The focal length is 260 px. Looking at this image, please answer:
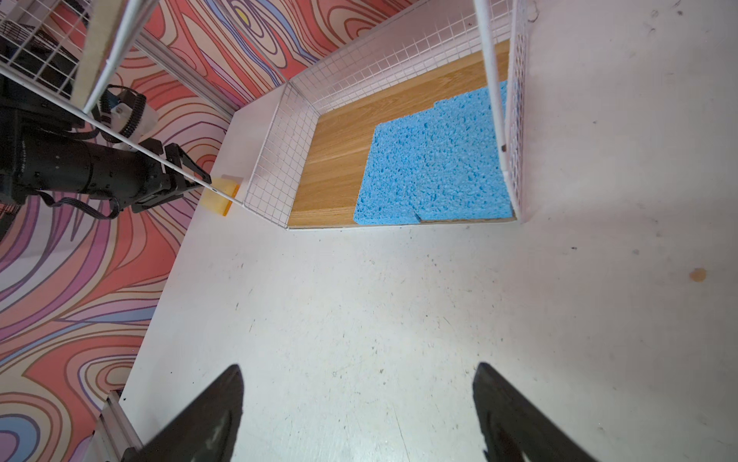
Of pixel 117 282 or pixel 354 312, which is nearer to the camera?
pixel 354 312

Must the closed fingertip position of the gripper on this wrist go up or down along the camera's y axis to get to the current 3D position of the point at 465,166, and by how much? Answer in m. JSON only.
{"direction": "up", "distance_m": 0.104}

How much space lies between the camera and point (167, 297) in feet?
1.878

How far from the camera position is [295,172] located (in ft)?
1.307

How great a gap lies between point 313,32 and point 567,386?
0.629 metres

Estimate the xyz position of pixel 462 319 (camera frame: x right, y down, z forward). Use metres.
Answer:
(0.090, 0.069, 0.213)

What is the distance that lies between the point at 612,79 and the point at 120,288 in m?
0.876

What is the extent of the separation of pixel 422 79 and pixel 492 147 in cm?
15.4

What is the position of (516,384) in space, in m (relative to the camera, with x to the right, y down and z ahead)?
(0.113, 0.100, 0.179)

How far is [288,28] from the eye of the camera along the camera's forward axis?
0.531m

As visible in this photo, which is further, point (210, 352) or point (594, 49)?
point (210, 352)

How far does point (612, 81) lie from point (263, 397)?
1.470 feet

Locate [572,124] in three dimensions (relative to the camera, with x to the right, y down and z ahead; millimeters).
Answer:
(183, -83, 216)

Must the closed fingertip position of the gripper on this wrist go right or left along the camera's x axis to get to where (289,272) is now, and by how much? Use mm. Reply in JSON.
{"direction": "left", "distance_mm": 89}

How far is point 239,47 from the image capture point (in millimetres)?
600

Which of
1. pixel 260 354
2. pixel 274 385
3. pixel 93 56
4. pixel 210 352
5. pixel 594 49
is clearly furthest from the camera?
pixel 210 352

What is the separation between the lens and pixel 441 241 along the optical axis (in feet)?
0.812

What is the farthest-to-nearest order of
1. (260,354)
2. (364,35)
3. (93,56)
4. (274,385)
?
(364,35) > (260,354) > (274,385) > (93,56)

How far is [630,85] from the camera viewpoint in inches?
7.96

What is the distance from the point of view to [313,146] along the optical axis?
415mm

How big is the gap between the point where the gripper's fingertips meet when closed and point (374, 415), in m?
0.169

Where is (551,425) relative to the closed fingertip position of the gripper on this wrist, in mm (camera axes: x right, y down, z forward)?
(50, -5, -30)

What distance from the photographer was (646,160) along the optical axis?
181 millimetres

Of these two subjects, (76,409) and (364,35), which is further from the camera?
(76,409)

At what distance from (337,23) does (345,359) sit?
0.546 m

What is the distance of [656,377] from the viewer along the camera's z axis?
0.146 m

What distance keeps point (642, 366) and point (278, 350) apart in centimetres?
32.0
